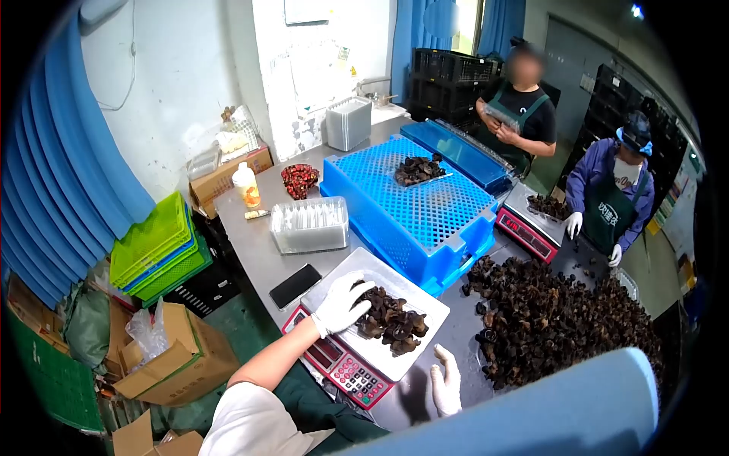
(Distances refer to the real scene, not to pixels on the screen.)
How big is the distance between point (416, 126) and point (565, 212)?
0.779 metres

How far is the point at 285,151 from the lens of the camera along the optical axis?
1.069 m

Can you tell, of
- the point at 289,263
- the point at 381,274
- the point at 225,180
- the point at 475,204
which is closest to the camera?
the point at 381,274

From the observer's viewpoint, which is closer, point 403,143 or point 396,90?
point 403,143

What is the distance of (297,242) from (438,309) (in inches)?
17.23

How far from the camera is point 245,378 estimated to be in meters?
0.305

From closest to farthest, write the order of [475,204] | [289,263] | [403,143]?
1. [475,204]
2. [289,263]
3. [403,143]

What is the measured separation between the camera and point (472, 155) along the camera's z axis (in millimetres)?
829

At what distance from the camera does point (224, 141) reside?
39.11 inches

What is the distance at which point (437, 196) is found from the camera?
0.665 m

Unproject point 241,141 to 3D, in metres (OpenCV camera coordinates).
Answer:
(-0.590, -0.465, 1.043)

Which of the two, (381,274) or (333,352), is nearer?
(333,352)

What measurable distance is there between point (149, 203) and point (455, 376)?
61.45 inches

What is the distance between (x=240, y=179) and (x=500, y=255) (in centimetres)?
98.7

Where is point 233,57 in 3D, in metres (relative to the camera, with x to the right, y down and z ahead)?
(-0.665, -0.944, 0.872)

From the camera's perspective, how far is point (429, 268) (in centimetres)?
57.0

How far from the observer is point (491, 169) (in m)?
0.773

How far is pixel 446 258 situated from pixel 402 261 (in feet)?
0.418

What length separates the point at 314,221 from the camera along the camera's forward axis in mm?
696

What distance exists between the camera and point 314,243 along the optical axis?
0.699 m

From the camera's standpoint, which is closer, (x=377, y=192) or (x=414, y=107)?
(x=377, y=192)

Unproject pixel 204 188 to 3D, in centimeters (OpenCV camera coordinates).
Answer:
(-72.5, -20.5, 93.8)

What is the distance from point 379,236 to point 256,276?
15.86 inches
